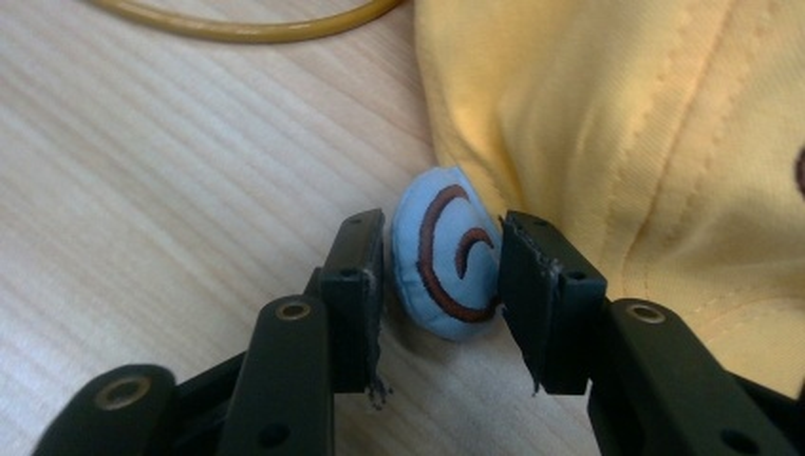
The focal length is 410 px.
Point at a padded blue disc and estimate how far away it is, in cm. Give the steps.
Pixel: (447, 272)
Edges: (446, 168), (446, 337)
Apparent size = 337 - 168 = 169 px
Physical size ≈ 4.2 cm
Depth = focal length · physical size / apparent size = 410 · 4.2 / 169 = 10.2 cm
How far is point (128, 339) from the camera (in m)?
0.092
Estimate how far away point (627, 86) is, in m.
0.091
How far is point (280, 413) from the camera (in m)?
0.049
